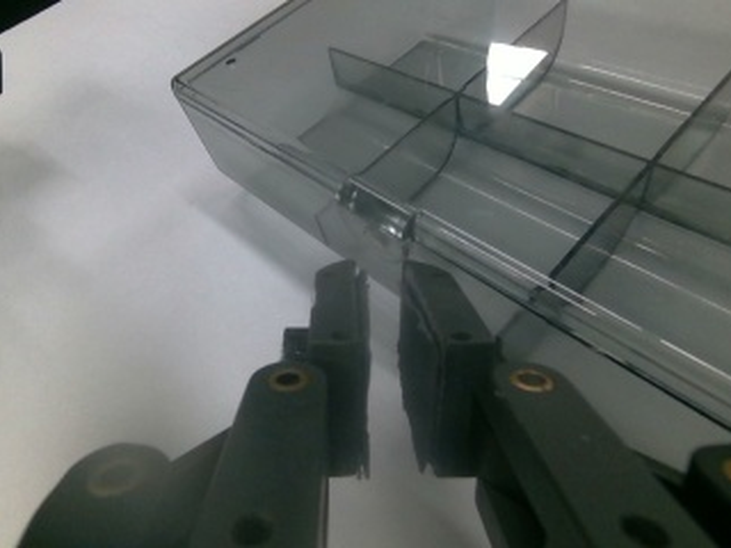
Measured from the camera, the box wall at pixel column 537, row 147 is 14.7 centimetres away.
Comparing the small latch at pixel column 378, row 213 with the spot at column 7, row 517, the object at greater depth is the spot at column 7, row 517.
